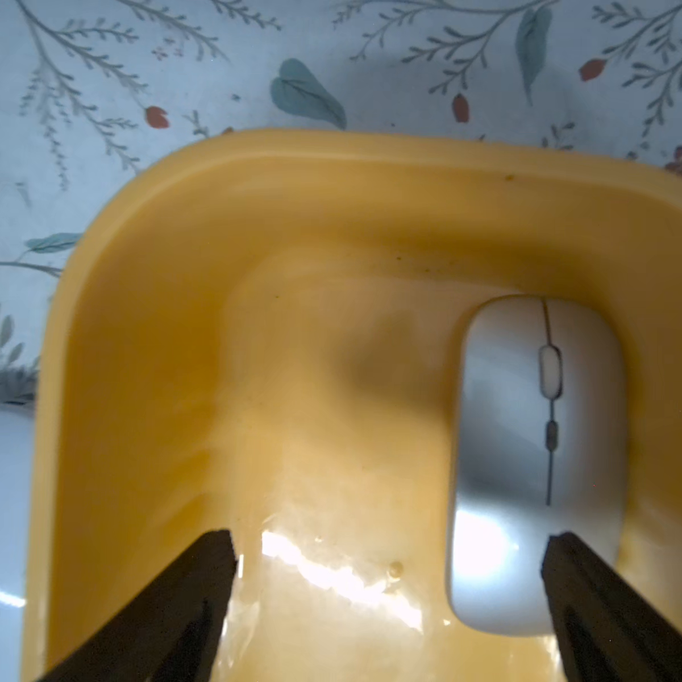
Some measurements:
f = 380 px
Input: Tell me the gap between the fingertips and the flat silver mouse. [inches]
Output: 2.0 inches
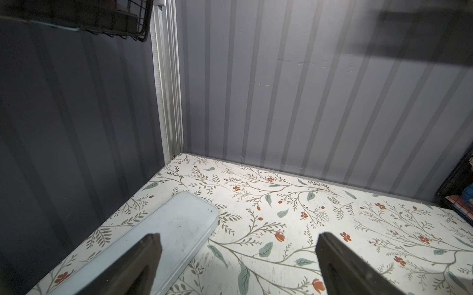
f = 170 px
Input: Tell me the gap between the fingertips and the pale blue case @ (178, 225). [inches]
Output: 7.0 inches
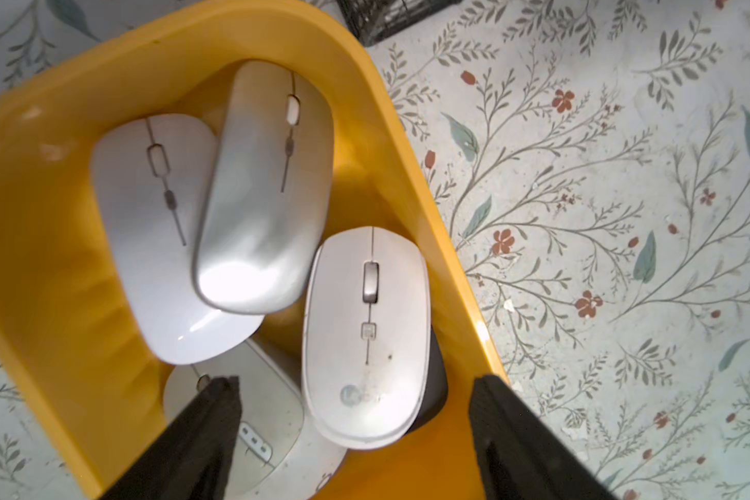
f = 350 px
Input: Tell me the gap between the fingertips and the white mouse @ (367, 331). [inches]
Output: 2.3 inches
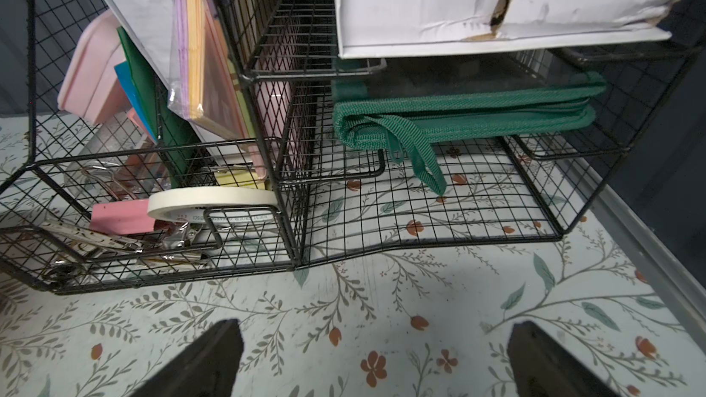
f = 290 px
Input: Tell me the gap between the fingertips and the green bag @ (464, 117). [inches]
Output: 4.9 inches
